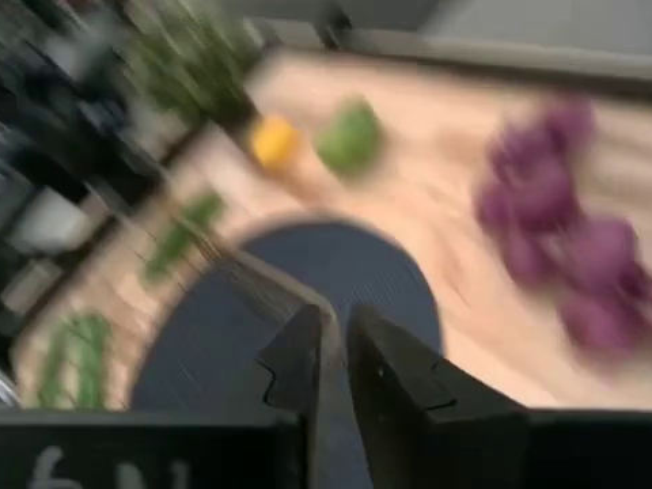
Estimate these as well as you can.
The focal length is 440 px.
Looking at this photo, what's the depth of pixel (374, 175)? Approximately 20 in
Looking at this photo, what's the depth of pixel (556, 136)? Approximately 15 in
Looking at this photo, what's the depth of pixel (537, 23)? Approximately 19 in
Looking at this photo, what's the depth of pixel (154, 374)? Approximately 20 in
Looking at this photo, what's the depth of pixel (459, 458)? Approximately 2 in
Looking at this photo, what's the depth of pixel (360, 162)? Approximately 21 in
